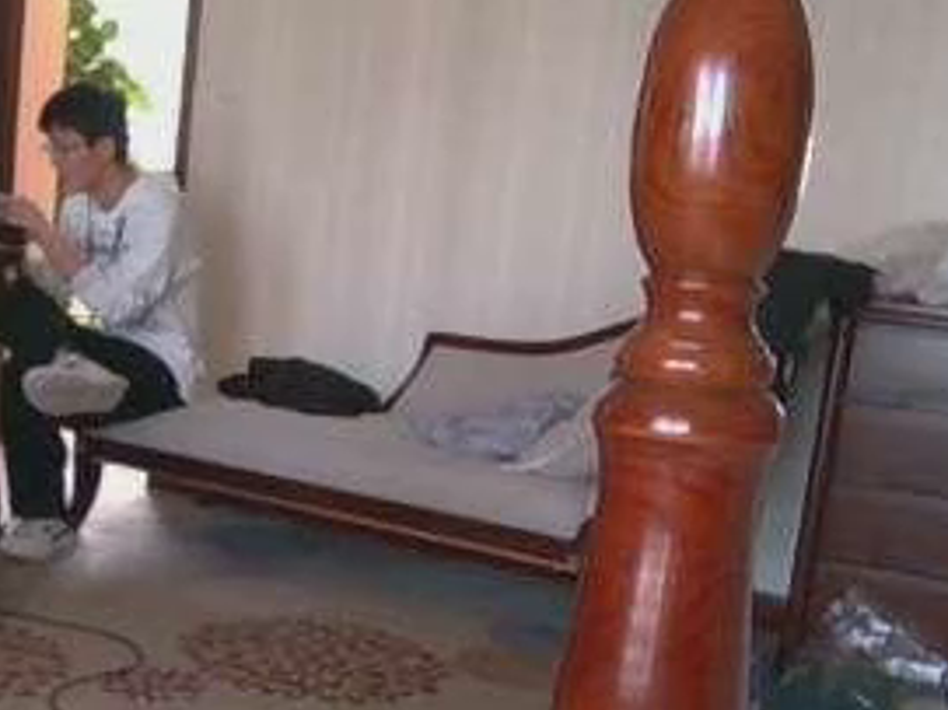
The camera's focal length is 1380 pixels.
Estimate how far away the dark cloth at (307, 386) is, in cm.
413.0
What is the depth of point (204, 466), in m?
3.59
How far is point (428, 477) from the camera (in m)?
3.29
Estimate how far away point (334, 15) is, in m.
4.13
